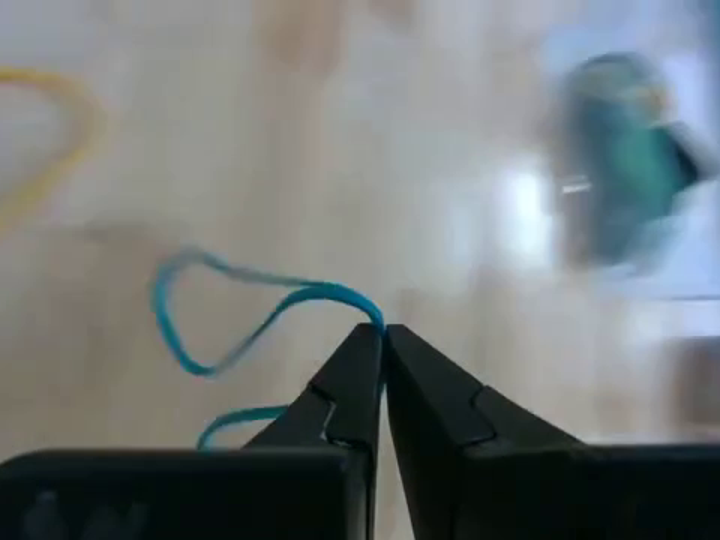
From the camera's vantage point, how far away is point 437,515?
0.072 metres

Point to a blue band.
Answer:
[221,306]

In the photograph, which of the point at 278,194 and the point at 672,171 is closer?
the point at 278,194

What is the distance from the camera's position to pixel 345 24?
8.62 inches

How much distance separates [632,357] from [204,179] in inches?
10.97

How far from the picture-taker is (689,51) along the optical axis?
0.460m

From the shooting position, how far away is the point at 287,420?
6.3cm

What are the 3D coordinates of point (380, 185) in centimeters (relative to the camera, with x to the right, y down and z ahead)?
(0.9, -3.7, 21.5)

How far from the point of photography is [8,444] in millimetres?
125

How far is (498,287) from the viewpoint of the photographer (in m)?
0.248

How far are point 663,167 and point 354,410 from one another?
0.321 meters

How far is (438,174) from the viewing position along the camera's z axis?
23.6cm

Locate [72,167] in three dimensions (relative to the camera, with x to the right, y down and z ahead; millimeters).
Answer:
(-87, -31, 145)

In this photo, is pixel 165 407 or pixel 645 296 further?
pixel 645 296

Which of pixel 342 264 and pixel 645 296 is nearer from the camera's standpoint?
pixel 342 264

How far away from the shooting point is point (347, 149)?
207 mm

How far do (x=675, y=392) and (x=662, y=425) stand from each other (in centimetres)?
3.1

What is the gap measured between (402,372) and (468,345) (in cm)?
14.9
